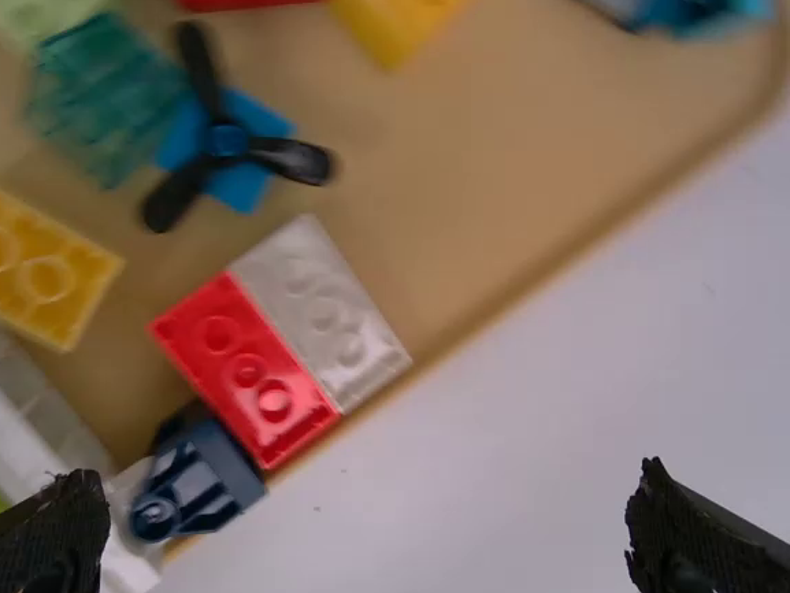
Prompt: Relative to the hand, does the yellow brick at pixel <17, 262> fall on the left or right?
Response: left

Prompt: Along the approach vector, what's the offset from the TCP to the yellow brick at pixel <17, 262>? Roughly is fine.
Response: 7 cm

